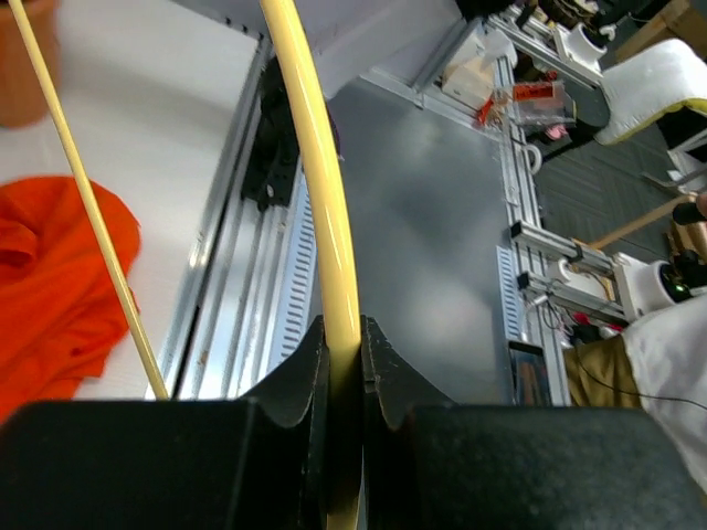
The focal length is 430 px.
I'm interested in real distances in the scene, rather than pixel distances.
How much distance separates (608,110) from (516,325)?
1.47 metres

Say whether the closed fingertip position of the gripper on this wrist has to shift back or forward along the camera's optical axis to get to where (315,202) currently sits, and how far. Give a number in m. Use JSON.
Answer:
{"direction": "back", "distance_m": 0.034}

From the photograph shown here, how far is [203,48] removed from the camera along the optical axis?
26.73 inches

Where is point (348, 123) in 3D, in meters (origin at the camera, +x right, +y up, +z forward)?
(-0.012, 0.256, 0.752)

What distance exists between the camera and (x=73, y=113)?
21.05 inches

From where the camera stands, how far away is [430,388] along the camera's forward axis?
88 mm

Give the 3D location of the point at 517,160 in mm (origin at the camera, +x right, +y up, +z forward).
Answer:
(358, 239, 945)

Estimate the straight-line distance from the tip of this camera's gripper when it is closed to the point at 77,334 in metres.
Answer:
0.35

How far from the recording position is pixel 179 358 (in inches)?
18.56

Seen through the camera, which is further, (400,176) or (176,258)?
(400,176)

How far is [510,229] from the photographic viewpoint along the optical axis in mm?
830

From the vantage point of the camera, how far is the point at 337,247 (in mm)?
115

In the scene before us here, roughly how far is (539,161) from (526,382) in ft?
1.72

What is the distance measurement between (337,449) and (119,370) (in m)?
0.41

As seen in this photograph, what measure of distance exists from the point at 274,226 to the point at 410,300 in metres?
0.23

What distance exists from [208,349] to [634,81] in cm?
197.4

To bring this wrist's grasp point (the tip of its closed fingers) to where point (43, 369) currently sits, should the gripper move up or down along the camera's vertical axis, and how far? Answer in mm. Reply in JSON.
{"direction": "down", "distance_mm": 65}

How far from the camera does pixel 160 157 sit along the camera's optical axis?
0.56 metres

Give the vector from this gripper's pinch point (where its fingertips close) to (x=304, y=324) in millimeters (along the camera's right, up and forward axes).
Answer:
(-63, -51, 400)

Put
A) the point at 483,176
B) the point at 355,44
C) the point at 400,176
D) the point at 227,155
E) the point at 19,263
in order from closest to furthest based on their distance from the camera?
the point at 19,263 → the point at 355,44 → the point at 227,155 → the point at 400,176 → the point at 483,176

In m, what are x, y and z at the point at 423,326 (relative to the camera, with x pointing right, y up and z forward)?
(0.101, -0.084, 0.635)

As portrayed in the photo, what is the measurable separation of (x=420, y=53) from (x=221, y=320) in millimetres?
637

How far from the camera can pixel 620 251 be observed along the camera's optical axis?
2.62 meters

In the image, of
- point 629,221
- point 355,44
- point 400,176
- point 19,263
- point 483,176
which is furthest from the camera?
point 629,221

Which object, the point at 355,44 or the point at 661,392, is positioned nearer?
the point at 355,44

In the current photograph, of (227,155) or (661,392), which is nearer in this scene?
(227,155)

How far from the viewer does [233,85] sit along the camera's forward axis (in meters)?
0.67
